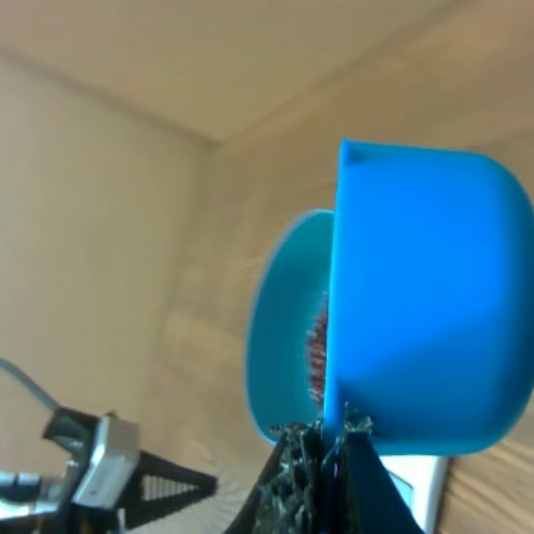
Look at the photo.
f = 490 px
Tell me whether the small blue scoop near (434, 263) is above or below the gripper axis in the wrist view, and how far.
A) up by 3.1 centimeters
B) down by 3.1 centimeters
A) up by 3.1 centimeters
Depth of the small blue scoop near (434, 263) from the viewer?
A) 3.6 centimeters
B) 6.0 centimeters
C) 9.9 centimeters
C) 9.9 centimeters
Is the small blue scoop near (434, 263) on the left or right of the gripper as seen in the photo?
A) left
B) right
B) right
